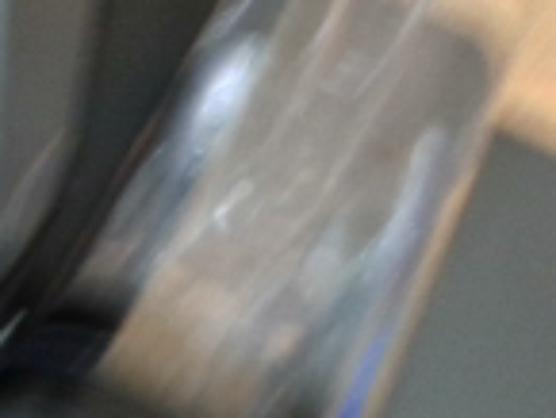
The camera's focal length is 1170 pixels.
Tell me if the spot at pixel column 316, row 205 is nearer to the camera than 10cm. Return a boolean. false
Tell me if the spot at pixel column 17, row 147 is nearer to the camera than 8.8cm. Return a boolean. false
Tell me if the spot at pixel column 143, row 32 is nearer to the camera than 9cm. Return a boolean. false
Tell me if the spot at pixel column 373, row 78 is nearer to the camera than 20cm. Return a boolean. false
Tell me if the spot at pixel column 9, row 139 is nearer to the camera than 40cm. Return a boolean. true
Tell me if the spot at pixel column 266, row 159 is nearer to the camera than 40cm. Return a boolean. true
